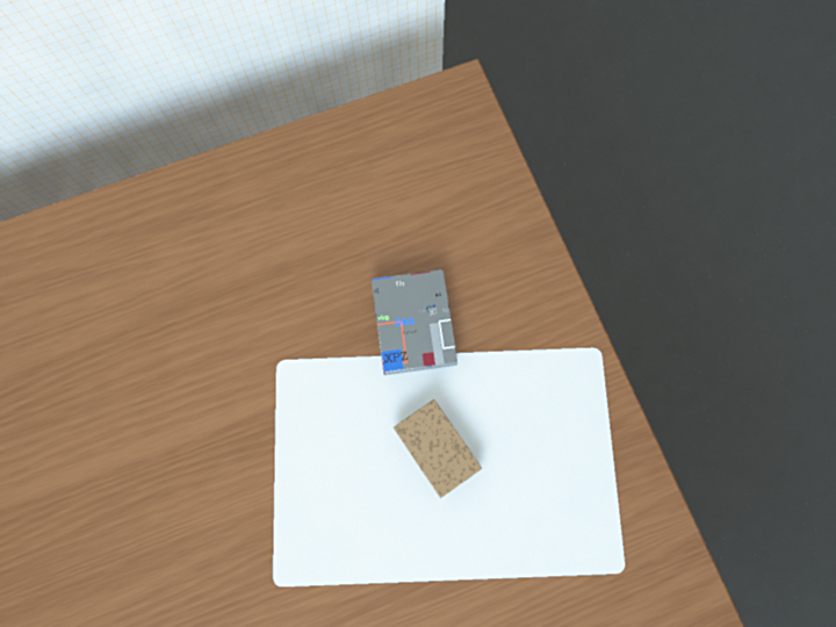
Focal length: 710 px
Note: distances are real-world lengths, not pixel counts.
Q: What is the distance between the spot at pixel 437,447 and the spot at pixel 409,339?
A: 0.107 m.
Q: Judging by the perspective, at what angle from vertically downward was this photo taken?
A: 16 degrees.
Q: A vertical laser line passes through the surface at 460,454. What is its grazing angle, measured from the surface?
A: 90 degrees.
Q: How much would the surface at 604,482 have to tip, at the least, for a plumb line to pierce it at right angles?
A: 0 degrees.
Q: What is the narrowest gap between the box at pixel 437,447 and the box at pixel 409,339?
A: 0.032 m.
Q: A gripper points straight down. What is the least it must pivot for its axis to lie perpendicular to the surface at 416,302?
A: 0 degrees.
